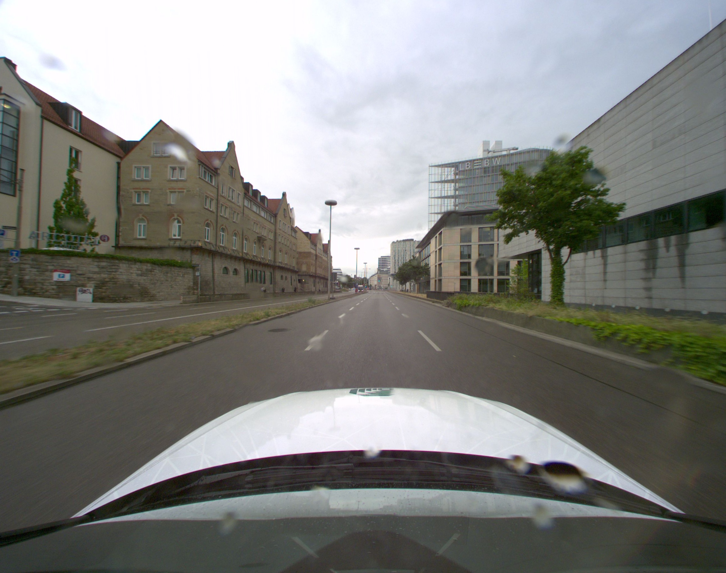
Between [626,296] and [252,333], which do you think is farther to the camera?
[626,296]

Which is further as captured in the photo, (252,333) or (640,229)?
(640,229)

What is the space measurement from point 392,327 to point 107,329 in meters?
10.4

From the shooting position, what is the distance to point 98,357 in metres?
5.35

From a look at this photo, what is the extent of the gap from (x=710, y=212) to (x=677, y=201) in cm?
539

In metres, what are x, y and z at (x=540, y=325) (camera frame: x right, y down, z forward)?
(5.41, 1.26, 8.51)

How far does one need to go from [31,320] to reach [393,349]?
57.0 ft

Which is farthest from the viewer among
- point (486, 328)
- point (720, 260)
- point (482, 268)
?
point (482, 268)

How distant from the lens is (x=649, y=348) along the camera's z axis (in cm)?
514

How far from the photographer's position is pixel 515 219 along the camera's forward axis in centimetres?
1521

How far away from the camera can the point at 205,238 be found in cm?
3379

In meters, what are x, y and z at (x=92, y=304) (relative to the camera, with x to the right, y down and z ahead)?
(-20.26, 1.41, 19.96)

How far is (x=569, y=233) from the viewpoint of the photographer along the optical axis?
13823 millimetres

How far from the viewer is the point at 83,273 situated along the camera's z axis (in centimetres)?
2071

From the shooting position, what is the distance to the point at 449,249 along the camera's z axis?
60.7 m

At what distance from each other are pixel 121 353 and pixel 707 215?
87.5 ft

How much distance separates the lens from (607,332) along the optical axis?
604 centimetres

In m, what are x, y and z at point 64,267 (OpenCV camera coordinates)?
(-22.42, -1.24, 20.05)

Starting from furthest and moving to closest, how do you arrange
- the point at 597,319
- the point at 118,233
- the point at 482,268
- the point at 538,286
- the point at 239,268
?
the point at 482,268
the point at 239,268
the point at 118,233
the point at 538,286
the point at 597,319

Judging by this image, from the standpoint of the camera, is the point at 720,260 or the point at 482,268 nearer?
the point at 720,260

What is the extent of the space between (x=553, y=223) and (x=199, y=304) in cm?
2807

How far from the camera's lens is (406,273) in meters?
78.7

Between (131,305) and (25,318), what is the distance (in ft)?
27.3
